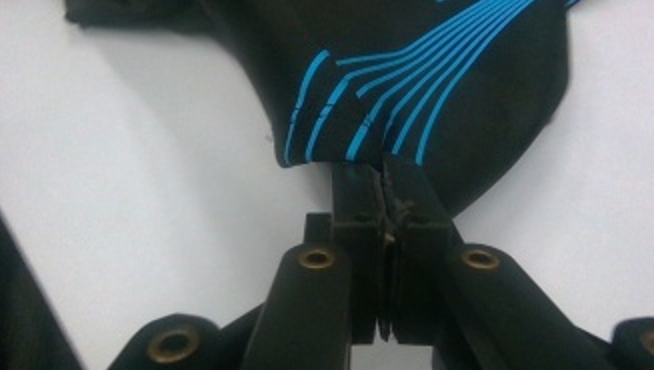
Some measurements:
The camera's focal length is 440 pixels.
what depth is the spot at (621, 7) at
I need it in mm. Somewhere near 256 millimeters.
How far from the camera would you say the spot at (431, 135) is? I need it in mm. I'd estimate 162 millimeters.
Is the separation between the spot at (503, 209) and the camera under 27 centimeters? yes
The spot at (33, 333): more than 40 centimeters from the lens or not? no
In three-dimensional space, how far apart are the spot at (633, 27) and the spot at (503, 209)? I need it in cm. roughly 15.8 centimeters
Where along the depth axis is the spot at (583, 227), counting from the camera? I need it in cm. Its depth is about 18.1 centimeters.
